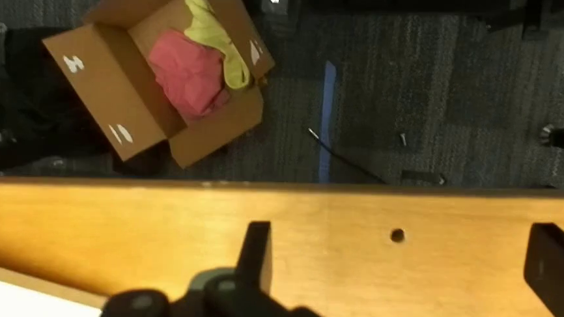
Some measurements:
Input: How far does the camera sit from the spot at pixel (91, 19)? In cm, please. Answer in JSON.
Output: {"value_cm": 106.7}
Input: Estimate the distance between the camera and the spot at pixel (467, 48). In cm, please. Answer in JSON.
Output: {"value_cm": 118.8}
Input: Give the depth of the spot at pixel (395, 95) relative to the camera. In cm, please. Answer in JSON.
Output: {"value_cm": 123.0}
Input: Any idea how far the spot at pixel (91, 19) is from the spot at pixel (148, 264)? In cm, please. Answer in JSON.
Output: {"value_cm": 90.3}
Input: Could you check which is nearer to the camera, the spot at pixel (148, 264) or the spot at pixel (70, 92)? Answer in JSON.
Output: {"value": "spot at pixel (148, 264)"}
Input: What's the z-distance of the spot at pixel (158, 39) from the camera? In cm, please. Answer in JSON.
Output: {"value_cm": 120.6}
